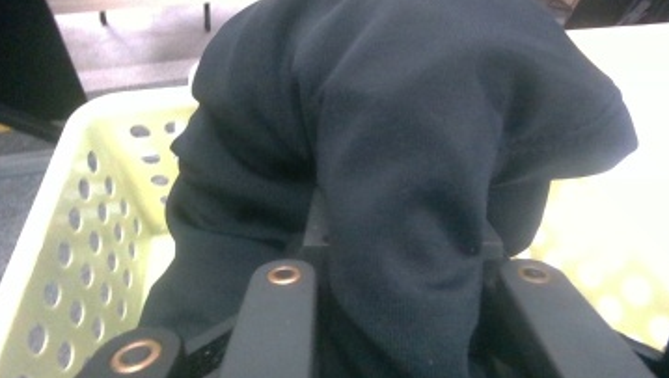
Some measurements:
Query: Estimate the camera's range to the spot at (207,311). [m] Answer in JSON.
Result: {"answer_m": 0.127}
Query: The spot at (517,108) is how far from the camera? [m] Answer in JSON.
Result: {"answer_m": 0.078}
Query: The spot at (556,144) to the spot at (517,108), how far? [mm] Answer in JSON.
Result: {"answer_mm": 13}
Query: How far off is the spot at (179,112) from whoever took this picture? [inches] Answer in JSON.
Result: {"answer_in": 7.1}
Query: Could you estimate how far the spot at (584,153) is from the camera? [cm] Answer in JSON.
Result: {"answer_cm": 8.4}
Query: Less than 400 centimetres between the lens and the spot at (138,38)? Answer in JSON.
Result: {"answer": true}
